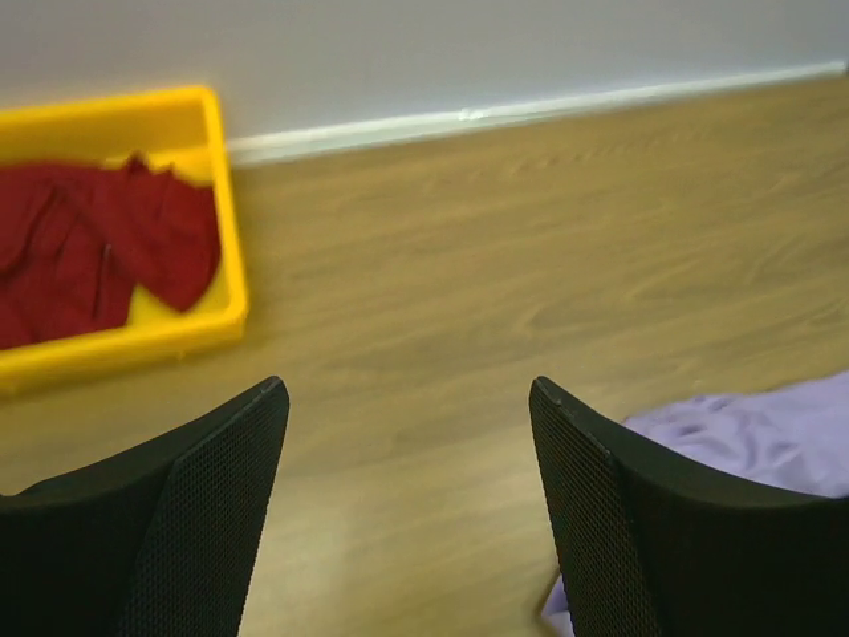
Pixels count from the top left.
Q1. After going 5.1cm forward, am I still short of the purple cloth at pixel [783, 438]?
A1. Yes.

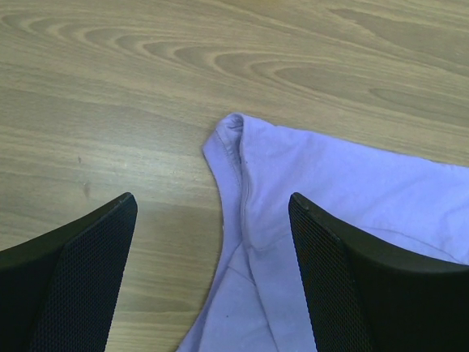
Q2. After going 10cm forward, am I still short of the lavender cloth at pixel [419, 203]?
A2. No.

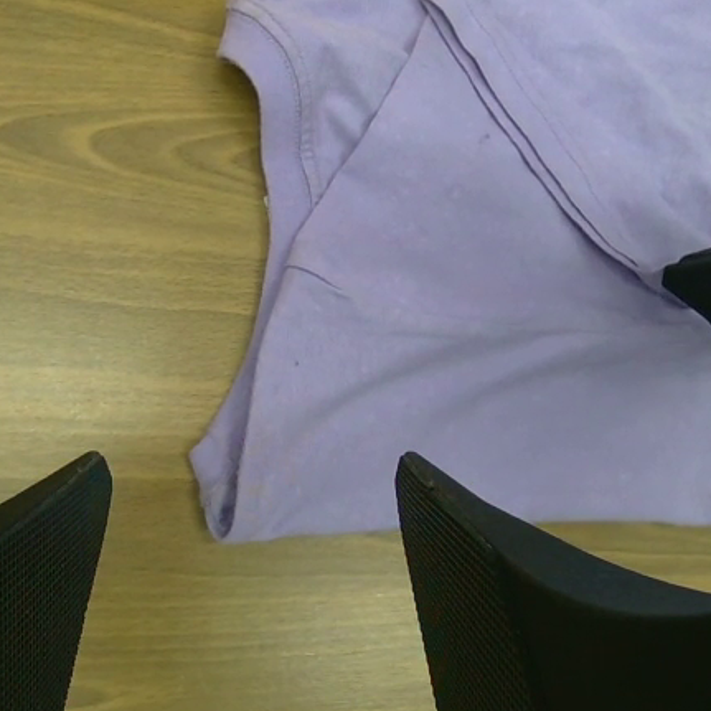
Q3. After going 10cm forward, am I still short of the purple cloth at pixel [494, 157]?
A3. Yes.

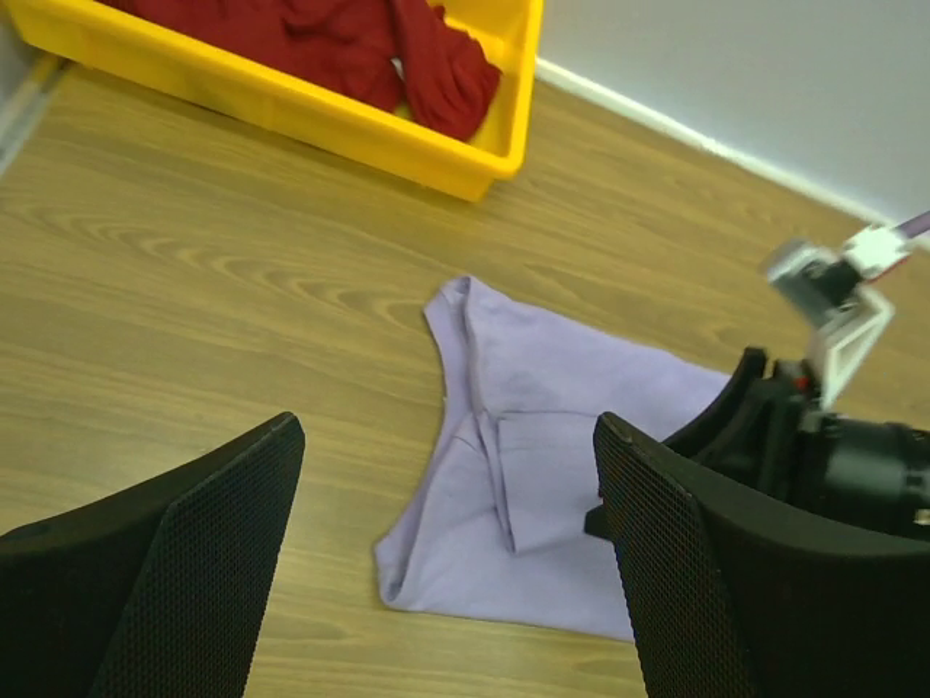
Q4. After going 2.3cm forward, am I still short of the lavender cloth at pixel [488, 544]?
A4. Yes.

